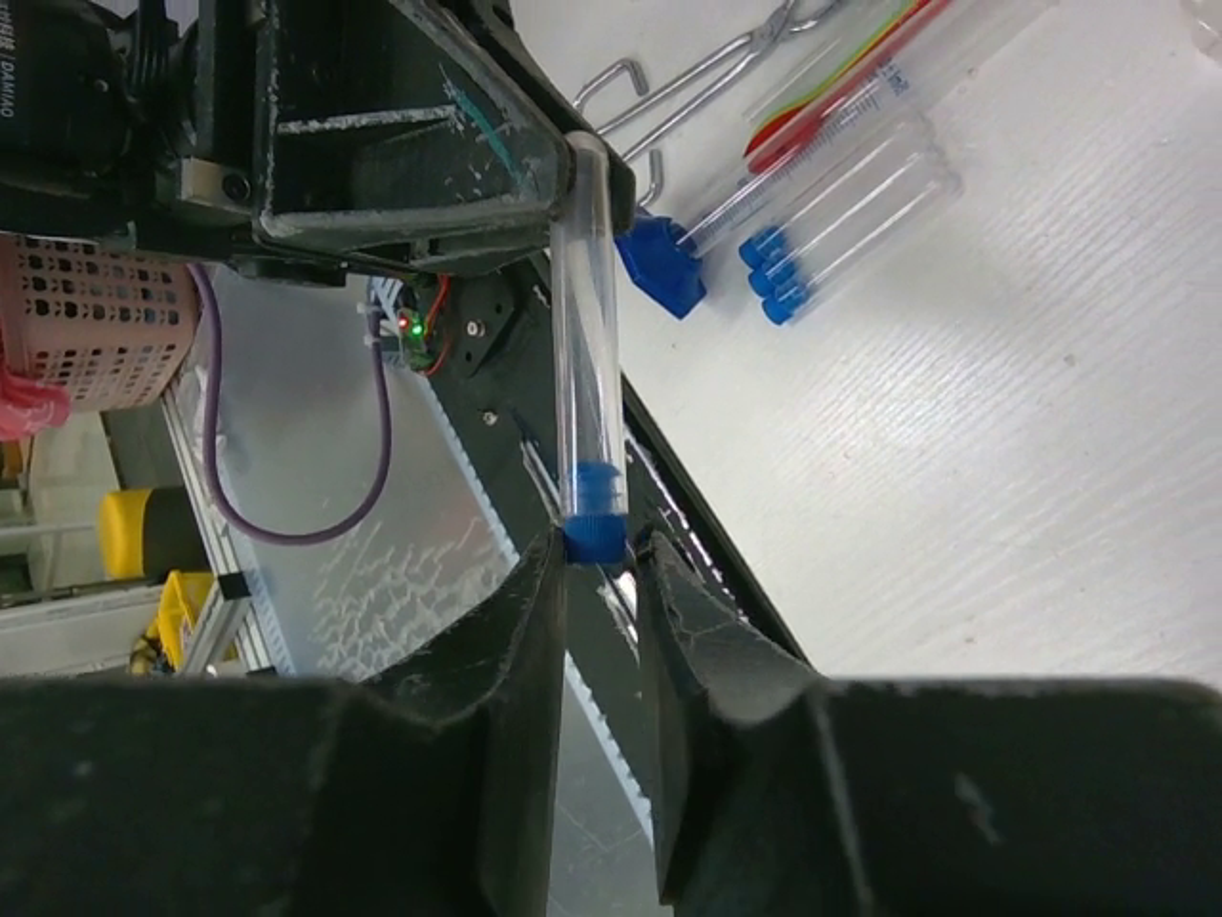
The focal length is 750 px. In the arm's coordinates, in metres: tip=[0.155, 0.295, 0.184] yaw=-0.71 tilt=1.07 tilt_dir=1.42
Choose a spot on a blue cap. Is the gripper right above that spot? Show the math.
Blue cap: at (594, 526)
Spot straight below the gripper: (933, 489)
Gap right in the picture ≈ 0.010 m (measured parallel to the ground, though from here the point appears left of the landing spot)
Gap up in the picture ≈ 0.006 m (measured parallel to the ground, though from here the point appears below the landing spot)
Picture right, in the arm's axes = (cos(yaw), sin(yaw)) = (cos(-0.71), sin(-0.71)) = (0.758, -0.652)
Picture up, in the arm's axes = (-sin(yaw), cos(yaw)) = (0.652, 0.758)
Move = gap right · picture right + gap up · picture up = 0.010 · (0.758, -0.652) + 0.006 · (0.652, 0.758) = (0.011, -0.002) m
Target = tip + move = (0.155, 0.295) + (0.011, -0.002) = (0.166, 0.293) m
Distance to move = √(0.011² + (-0.002)²) = 0.011 m
Lined up (within 0.02 m)? 0.011 < 0.02, so yes
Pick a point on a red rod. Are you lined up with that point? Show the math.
Red rod: at (841, 86)
Spot straight below the gripper: (933, 489)
Gap right in the picture ≈ -0.035 m
Gap up in the picture ≈ 0.154 m
Picture right, in the arm's axes = (cos(yaw), sin(yaw)) = (cos(-0.71), sin(-0.71)) = (0.758, -0.652)
Picture up, in the arm's axes = (-sin(yaw), cos(yaw)) = (0.652, 0.758)
Move = gap right · picture right + gap up · picture up = -0.035 · (0.758, -0.652) + 0.154 · (0.652, 0.758) = (0.074, 0.140) m
Target = tip + move = (0.155, 0.295) + (0.074, 0.140) = (0.229, 0.435) m
Distance to move = √(0.074² + 0.140²) = 0.158 m
Lined up (within 0.02 m)? 0.158 ≥ 0.02, so no
